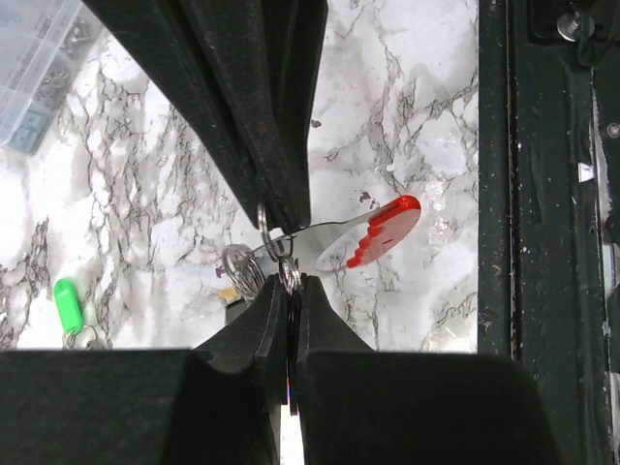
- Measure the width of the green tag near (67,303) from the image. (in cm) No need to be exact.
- The estimated width of the green tag near (67,303) is 2 centimeters.
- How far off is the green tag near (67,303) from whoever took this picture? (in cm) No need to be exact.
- From the viewpoint of this photo, the green tag near (67,303) is 32 centimeters away.
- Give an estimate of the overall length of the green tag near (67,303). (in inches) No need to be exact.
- The estimate for the length of the green tag near (67,303) is 2 inches.
